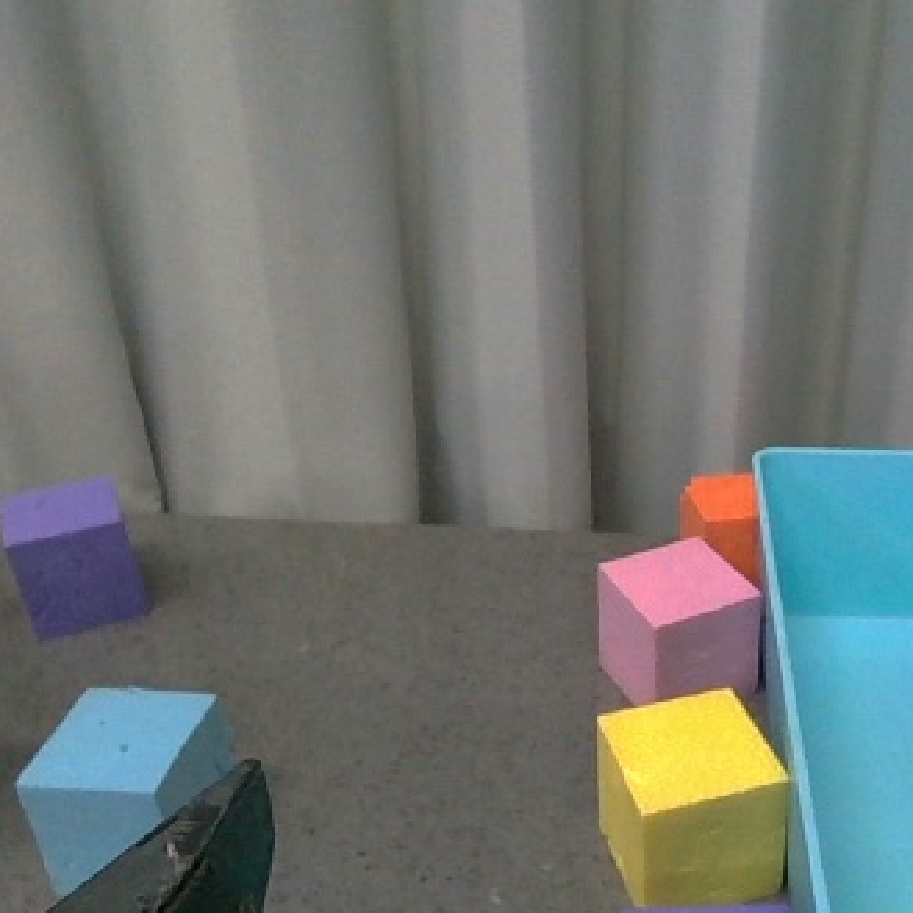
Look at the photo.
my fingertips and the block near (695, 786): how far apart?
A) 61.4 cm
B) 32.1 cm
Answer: B
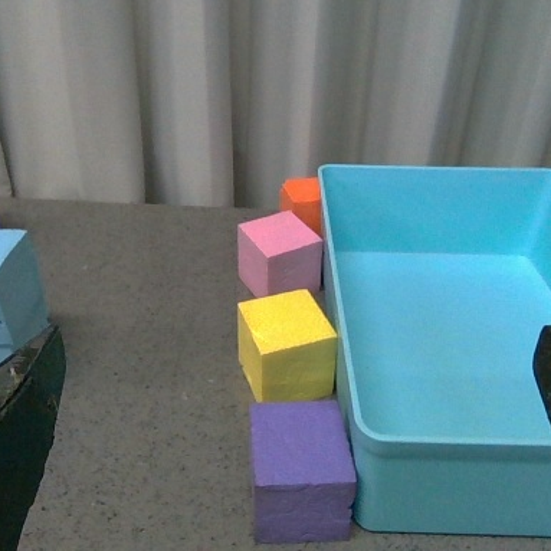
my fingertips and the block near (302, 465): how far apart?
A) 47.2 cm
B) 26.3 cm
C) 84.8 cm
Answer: B
